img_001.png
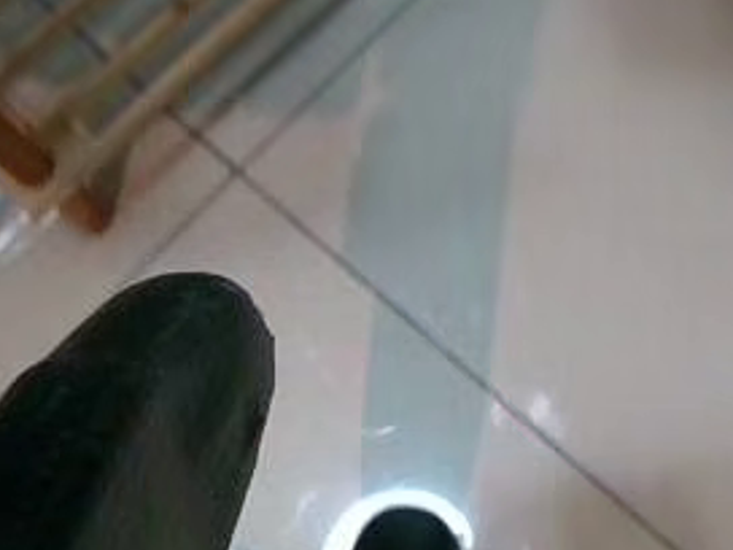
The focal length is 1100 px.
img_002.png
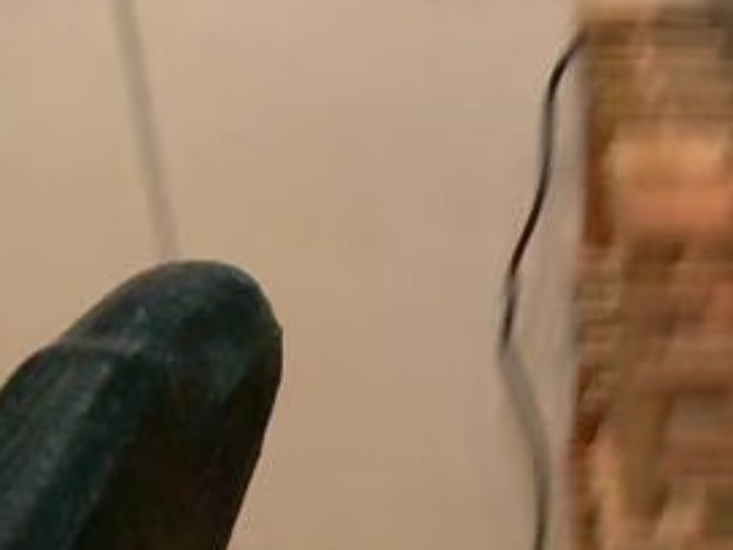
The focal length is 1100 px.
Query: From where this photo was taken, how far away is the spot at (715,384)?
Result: I'd estimate 35.1 cm.
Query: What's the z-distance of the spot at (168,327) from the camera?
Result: Estimated at 8.4 cm.
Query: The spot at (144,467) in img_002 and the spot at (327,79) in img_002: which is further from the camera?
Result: The spot at (327,79) in img_002 lies farther out.
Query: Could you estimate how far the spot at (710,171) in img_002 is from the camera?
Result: The camera is 45.5 cm from the spot at (710,171) in img_002.
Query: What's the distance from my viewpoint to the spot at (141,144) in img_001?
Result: Estimated at 69.9 cm.
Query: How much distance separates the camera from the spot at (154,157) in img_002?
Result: 77.7 cm, roughly.
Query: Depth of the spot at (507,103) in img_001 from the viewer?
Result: Looks like 69.3 cm.
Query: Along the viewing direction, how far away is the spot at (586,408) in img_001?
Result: Somewhere near 66.1 cm.
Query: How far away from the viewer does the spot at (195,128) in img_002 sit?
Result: About 76.1 cm.
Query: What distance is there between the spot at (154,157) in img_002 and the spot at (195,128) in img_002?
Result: That's roughly 3.8 cm.
